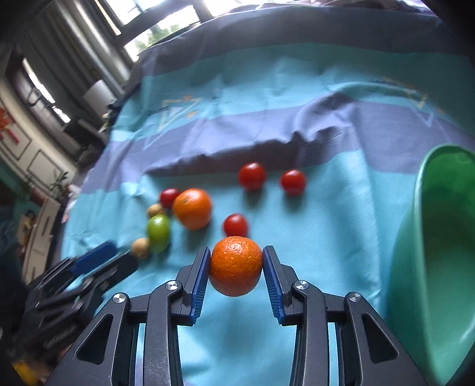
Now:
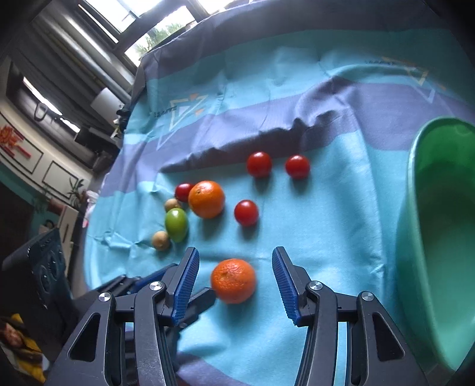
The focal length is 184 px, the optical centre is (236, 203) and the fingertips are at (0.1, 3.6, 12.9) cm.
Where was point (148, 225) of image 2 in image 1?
[129, 230]
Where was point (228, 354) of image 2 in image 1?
[213, 374]
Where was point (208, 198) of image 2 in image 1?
[196, 208]
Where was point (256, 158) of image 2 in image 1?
[250, 169]
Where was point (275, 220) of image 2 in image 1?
[266, 237]
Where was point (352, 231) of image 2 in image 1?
[348, 255]
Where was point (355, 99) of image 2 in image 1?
[355, 118]
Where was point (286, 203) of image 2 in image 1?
[279, 220]
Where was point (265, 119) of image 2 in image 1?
[261, 129]
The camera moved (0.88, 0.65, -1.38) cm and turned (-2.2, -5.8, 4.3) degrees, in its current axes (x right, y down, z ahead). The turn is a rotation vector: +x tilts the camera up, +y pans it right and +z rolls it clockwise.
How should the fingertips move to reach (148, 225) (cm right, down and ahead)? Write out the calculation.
In image 1: (129, 230)
Lens distortion: too large to triangulate
Depth by eye ≈ 25.0 cm
Right of the camera ≈ -13.1 cm
Down from the camera ≈ 3.2 cm
Offset = (right, down, depth) − fingertips = (-13.1, 3.2, 25.0) − (0.1, 3.6, 12.9) = (-13.2, -0.4, 12.1) cm
If I closed now, would that point be between the fingertips? no
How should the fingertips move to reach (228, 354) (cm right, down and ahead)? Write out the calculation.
In image 1: (213, 374)
Lens distortion: too large to triangulate
Depth by eye ≈ 13.1 cm
Right of the camera ≈ -0.7 cm
Down from the camera ≈ 14.4 cm
Offset = (right, down, depth) − fingertips = (-0.7, 14.4, 13.1) − (0.1, 3.6, 12.9) = (-0.8, 10.8, 0.2) cm
If I closed now, would that point be between the fingertips? no
